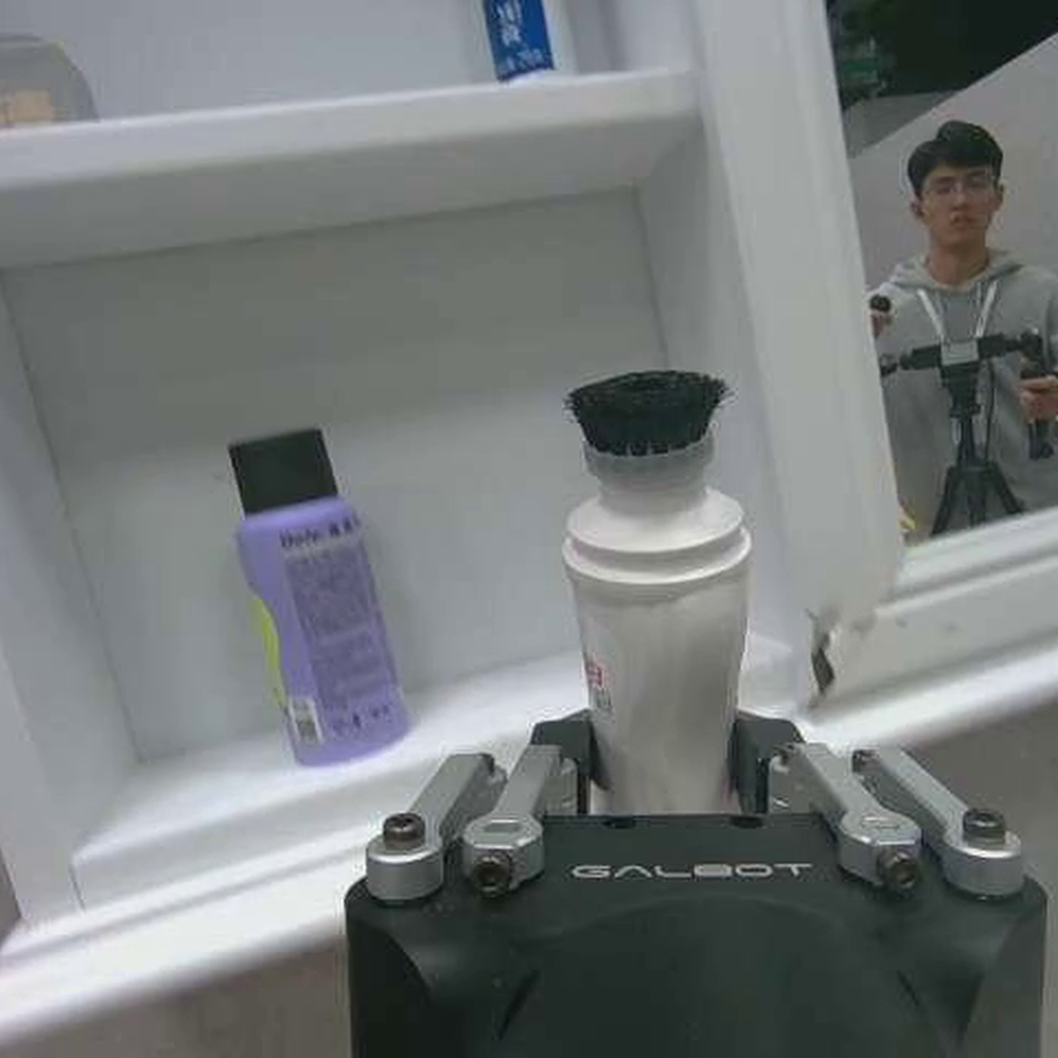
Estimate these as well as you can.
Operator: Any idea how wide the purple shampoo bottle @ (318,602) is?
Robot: 0.038 m
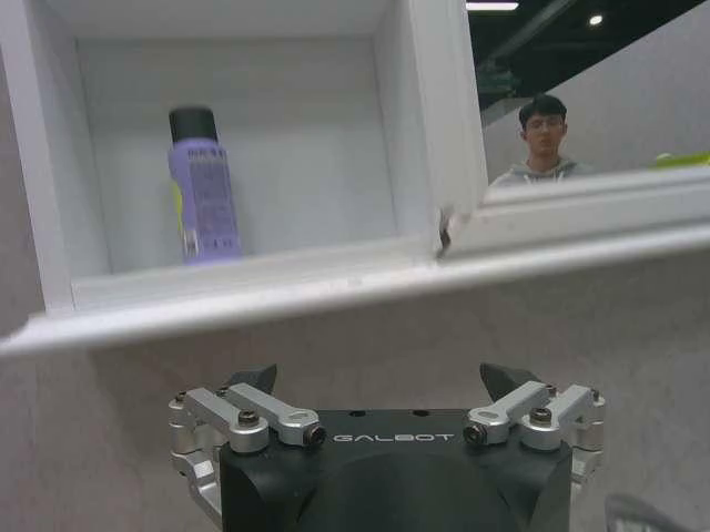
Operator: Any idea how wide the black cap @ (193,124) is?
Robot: 0.032 m
